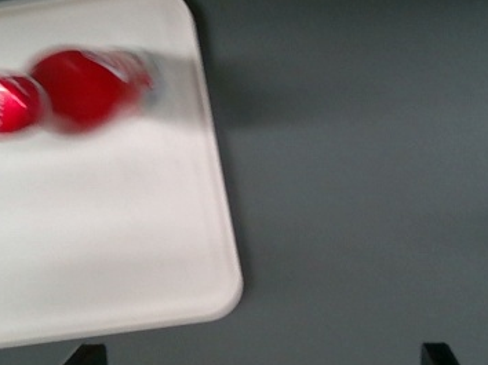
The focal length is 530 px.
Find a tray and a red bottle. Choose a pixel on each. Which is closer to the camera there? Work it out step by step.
Tray: pixel (51, 254), depth: about 43.3 cm
Red bottle: pixel (72, 91), depth: about 27.1 cm
Compare the depths: 27.1 < 43.3
Answer: red bottle
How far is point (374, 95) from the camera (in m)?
0.41
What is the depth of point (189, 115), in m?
0.41
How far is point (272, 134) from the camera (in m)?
0.42
